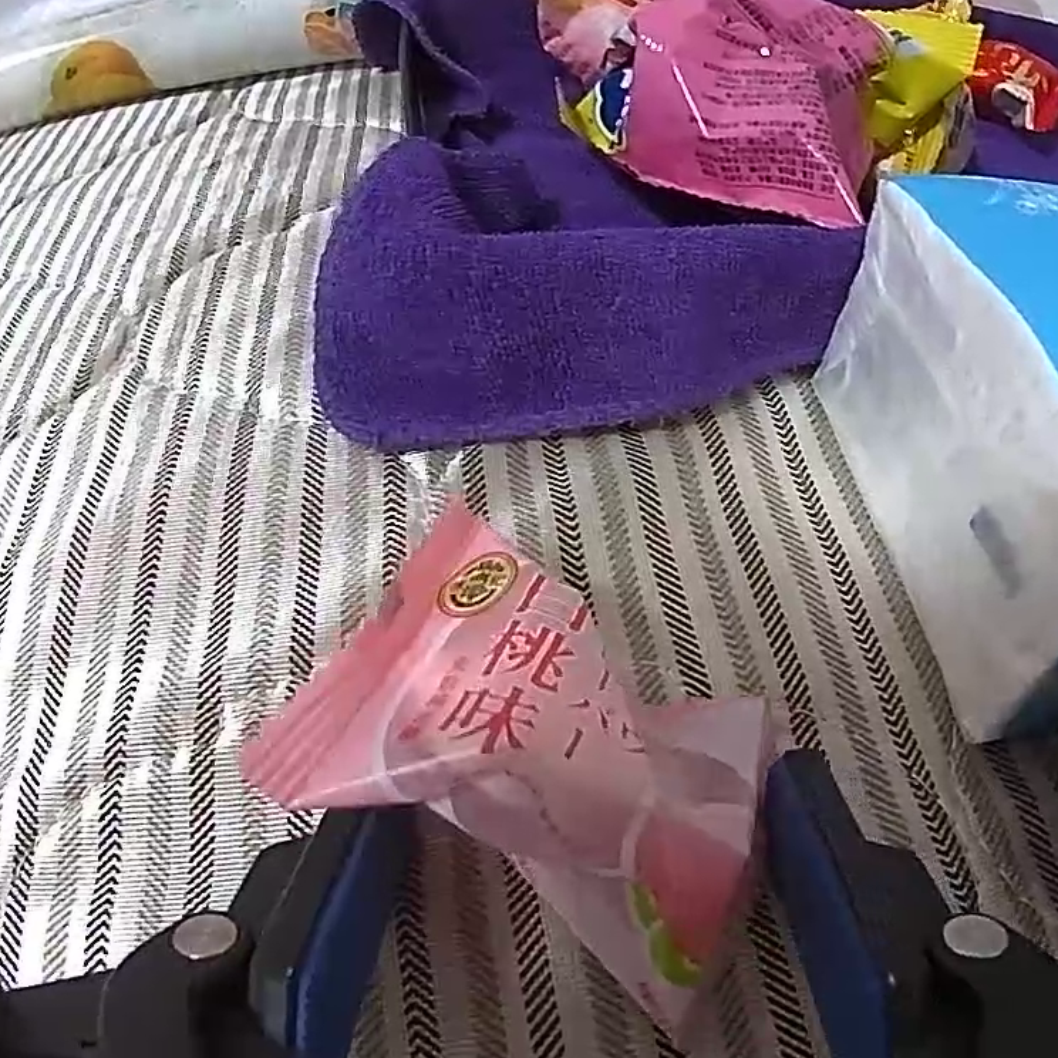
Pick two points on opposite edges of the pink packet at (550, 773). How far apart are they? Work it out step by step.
True span: about 5.9 cm
Endpoints: (350, 639), (741, 902)
Apparent span = sqrt((741 - 350)^2 + (902 - 639)^2) = 471 px
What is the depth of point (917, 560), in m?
0.144
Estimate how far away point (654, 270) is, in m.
0.150
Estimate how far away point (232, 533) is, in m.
0.154
